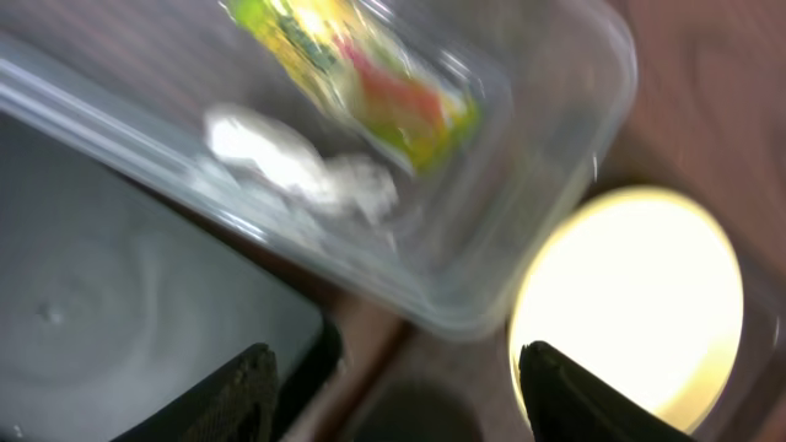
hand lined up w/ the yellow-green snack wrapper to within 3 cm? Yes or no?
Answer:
no
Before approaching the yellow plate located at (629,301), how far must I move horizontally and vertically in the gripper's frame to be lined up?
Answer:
Shift 16.7 cm to the right and 10.4 cm down.
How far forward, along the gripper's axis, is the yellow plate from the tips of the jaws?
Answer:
16.0 cm ahead.
